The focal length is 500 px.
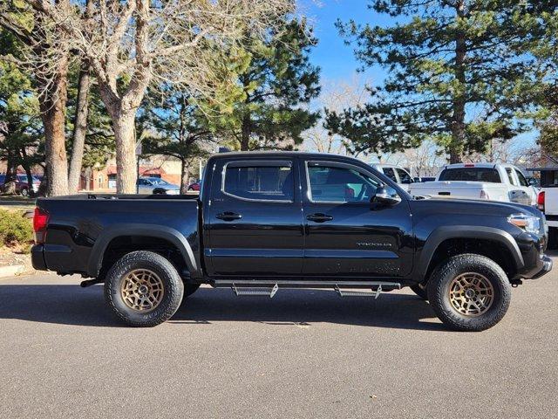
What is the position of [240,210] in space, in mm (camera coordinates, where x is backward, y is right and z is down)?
(-5445, -425, 14)

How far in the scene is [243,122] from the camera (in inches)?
958

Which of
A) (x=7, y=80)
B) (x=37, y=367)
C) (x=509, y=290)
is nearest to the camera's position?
(x=37, y=367)

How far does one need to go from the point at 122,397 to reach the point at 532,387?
3.19 meters

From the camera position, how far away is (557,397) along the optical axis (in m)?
3.74

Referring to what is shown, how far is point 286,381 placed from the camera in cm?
406

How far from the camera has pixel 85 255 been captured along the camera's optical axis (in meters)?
5.55

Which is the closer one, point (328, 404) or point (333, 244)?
point (328, 404)

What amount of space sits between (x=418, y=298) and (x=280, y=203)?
2.86m

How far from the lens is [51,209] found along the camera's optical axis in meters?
5.61

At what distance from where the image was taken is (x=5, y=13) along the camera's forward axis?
14.9m

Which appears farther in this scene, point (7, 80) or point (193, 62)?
point (7, 80)

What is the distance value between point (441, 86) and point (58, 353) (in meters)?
19.4

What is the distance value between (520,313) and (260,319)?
126 inches

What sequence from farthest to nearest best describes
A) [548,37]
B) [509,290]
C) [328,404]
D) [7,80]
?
[7,80] → [548,37] → [509,290] → [328,404]

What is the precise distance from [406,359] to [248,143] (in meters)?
22.4

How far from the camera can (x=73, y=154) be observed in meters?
16.3

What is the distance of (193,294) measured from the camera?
734 cm

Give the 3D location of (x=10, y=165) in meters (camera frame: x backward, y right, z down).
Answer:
(-35.59, -19.27, -3.15)

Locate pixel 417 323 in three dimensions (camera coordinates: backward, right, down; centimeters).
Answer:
(-577, 161, 132)

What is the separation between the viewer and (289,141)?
27.9m

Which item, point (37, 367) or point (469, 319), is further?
point (469, 319)

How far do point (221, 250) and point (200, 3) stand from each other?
373 inches
